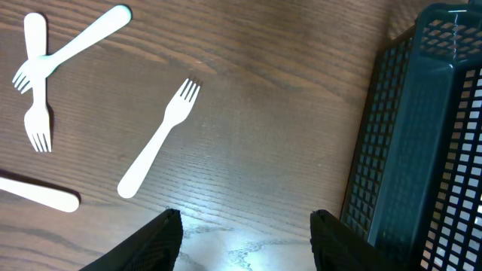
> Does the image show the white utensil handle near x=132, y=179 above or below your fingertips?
Above
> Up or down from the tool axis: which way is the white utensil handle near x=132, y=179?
Down
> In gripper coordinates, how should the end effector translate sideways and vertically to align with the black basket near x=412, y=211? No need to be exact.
Right: 22 centimeters and down: 15 centimeters
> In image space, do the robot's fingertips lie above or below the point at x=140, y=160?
Below
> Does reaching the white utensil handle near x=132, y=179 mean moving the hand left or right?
Left
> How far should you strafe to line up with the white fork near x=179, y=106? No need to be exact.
Left: 7 centimeters
